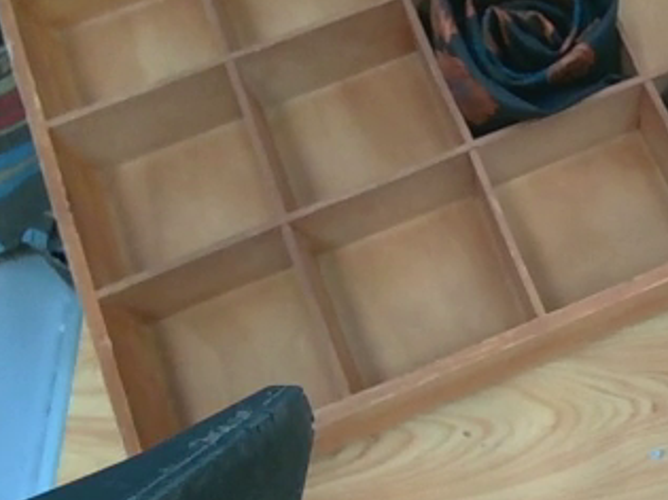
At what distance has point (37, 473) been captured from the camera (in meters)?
0.502

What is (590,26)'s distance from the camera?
38.7 centimetres

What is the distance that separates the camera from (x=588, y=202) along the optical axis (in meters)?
0.421

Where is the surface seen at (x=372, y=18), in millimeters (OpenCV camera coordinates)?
(19, -106, 435)

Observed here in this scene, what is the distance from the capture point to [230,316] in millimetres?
440

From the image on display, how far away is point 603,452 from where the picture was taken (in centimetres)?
38.7

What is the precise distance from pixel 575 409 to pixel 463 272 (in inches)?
3.21

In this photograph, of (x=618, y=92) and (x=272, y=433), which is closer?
(x=272, y=433)

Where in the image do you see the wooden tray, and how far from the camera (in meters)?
(410, 278), 0.429 meters

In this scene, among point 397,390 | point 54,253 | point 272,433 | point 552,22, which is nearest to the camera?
point 272,433

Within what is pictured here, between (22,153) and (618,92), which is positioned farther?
(22,153)

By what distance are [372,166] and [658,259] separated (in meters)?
0.144

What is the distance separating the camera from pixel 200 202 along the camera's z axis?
1.527 feet

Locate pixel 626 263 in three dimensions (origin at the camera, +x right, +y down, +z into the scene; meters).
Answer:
(0.133, 0.006, 0.404)

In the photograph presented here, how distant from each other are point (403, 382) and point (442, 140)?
0.433ft

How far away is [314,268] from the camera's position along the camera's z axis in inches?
16.75

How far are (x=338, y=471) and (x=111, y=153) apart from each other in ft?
0.604

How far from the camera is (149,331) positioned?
43.8 cm
